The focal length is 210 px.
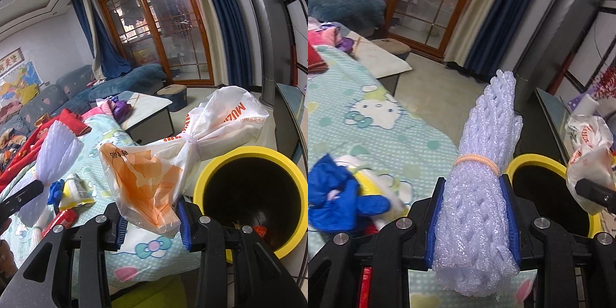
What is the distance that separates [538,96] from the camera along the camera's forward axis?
3.974ft

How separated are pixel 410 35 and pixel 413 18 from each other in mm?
217

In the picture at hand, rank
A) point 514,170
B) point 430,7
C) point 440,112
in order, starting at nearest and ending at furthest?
point 514,170, point 440,112, point 430,7

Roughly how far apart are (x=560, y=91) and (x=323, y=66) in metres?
1.88

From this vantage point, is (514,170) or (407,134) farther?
(514,170)

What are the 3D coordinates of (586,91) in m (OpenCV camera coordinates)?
(0.912, -0.443, 1.295)

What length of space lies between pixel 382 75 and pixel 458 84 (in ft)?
4.10

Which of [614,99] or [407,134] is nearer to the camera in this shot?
[407,134]

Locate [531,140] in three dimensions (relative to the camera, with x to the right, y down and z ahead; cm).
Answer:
(38.8, -7.2, 113.0)

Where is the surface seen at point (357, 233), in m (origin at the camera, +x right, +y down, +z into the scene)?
(-0.085, 0.066, 0.148)

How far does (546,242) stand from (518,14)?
6.790 ft

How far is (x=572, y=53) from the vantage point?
158.0cm

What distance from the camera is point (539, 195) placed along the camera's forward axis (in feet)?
1.81

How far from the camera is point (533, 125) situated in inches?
45.73

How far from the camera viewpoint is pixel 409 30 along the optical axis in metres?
2.09

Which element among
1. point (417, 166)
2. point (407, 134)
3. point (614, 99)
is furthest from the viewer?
point (614, 99)

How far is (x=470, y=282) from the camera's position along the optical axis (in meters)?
0.07

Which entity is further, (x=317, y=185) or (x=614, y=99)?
(x=614, y=99)

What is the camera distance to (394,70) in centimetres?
75.0

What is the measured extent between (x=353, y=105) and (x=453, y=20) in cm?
208.5

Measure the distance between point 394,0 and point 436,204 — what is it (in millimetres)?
2512

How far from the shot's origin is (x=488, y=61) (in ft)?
6.31

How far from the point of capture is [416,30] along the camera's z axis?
2086mm
